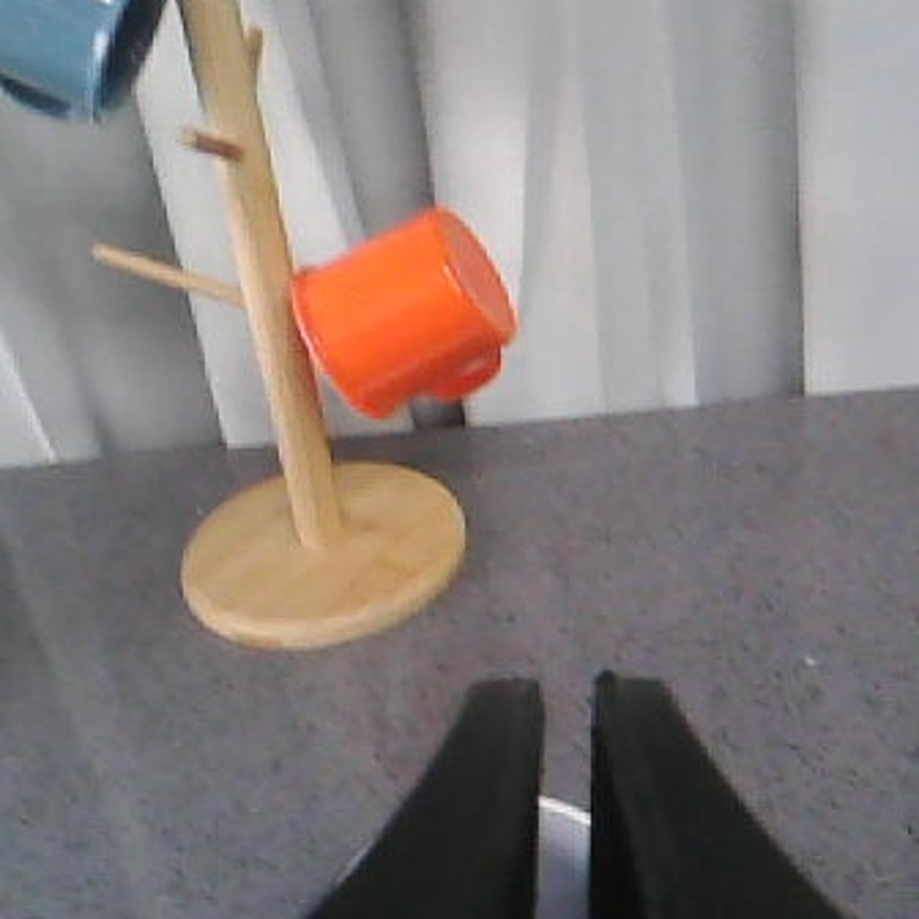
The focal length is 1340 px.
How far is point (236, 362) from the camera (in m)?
0.719
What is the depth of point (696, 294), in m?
0.700
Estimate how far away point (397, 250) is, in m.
0.541
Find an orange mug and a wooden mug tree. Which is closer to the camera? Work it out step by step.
Orange mug: pixel (408, 318), depth ~ 53.7 cm
Wooden mug tree: pixel (329, 551), depth ~ 62.1 cm
Compare the depths: 53.7 < 62.1
Closer: orange mug
